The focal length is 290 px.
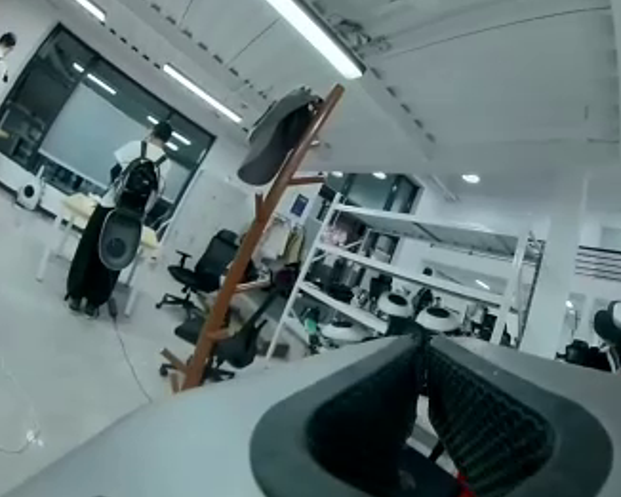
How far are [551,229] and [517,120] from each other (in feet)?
3.174

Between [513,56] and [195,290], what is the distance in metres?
4.121

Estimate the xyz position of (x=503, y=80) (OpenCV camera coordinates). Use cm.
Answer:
(128.4, -118.2, 147.8)

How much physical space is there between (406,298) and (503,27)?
2233 mm

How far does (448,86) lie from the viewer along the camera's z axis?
1.864 metres

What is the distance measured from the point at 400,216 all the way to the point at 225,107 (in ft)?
9.608

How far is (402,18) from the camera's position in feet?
4.820

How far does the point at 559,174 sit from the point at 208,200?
5133 mm

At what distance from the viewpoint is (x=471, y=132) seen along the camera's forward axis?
2261 mm

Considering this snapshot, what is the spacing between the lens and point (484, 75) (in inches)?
60.58

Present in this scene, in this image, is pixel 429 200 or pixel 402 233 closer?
pixel 402 233

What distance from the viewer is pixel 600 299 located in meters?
4.751

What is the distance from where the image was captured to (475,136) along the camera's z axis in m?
2.280

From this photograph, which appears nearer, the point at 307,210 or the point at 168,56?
the point at 168,56

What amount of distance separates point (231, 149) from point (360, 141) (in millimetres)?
2891

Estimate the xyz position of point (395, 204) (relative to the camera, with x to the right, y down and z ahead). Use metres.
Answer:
(1.751, -0.914, 5.888)

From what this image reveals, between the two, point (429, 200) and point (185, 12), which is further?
point (429, 200)

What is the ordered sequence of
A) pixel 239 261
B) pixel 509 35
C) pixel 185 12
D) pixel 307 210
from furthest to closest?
pixel 307 210
pixel 185 12
pixel 509 35
pixel 239 261

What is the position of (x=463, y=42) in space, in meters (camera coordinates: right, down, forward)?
(0.904, -1.343, 1.383)

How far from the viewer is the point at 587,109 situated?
1.223m

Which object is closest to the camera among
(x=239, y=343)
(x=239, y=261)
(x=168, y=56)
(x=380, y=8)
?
(x=239, y=261)

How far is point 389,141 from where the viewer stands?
127.52 inches

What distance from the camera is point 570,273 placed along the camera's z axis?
1.474 meters
